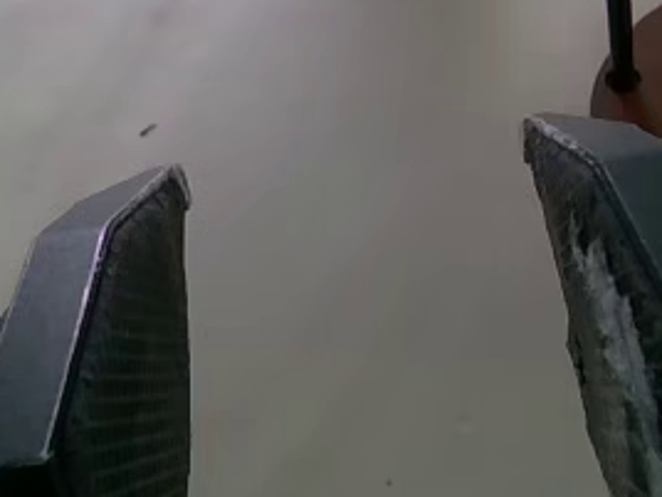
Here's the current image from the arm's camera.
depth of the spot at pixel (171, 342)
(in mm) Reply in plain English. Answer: The distance from the camera to the spot at pixel (171, 342) is 91mm.
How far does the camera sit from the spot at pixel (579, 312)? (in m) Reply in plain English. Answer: In this image, the depth of the spot at pixel (579, 312) is roughly 0.087m.
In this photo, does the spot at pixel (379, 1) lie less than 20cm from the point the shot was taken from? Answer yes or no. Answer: No.
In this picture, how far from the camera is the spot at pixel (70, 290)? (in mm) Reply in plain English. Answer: The camera sees the spot at pixel (70, 290) at a depth of 75mm.
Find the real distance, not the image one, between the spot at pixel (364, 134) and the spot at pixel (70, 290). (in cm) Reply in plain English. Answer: The spot at pixel (364, 134) and the spot at pixel (70, 290) are 23.0cm apart.
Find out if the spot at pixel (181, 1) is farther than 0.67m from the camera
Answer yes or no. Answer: No.
